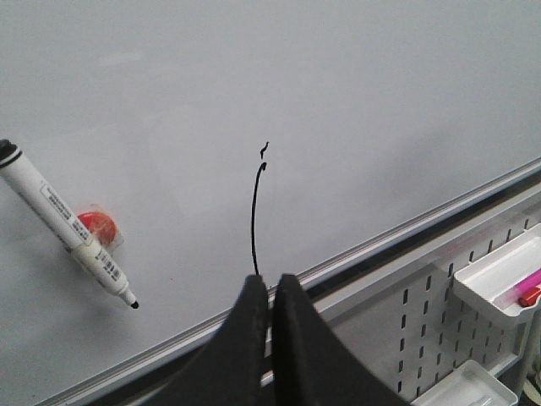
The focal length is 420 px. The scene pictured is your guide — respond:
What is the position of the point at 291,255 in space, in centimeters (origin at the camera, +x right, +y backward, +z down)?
(1.8, -36.9, 6.2)

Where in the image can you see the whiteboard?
[355,101]

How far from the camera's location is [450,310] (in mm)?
579

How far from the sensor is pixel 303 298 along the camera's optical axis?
9.6 centimetres

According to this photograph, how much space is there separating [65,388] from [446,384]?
563mm

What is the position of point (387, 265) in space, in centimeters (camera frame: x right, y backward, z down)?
(12.7, -45.6, 8.6)

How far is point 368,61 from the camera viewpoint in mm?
334

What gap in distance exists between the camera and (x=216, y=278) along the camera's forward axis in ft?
1.096

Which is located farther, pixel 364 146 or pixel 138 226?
pixel 364 146

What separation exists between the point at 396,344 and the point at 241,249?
1.021ft

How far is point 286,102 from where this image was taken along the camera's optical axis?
308 millimetres

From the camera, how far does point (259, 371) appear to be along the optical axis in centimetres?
7.0

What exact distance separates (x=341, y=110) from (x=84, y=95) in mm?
190

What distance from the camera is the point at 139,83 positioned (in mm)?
250

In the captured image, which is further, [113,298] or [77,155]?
[113,298]

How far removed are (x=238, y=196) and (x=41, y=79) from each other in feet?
0.488

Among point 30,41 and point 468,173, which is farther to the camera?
point 468,173

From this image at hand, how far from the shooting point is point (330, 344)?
3.09 inches
